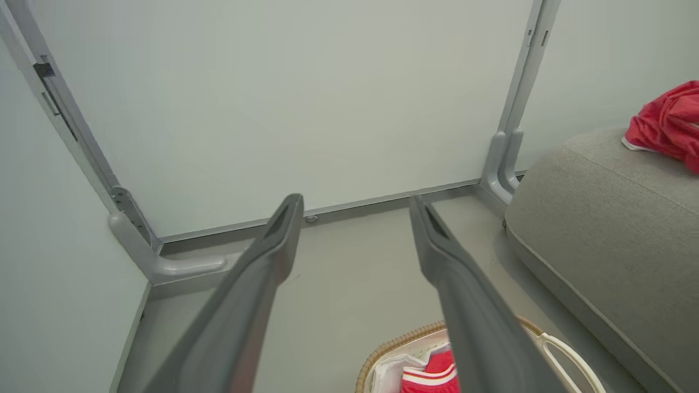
the surface at column 217, row 79 depth from viewpoint ... 45.6cm
the surface at column 214, row 189/the surface at column 606, row 187 farther from lens ... the surface at column 214, row 189
estimated depth of the surface at column 519, row 297 ... 54.8cm
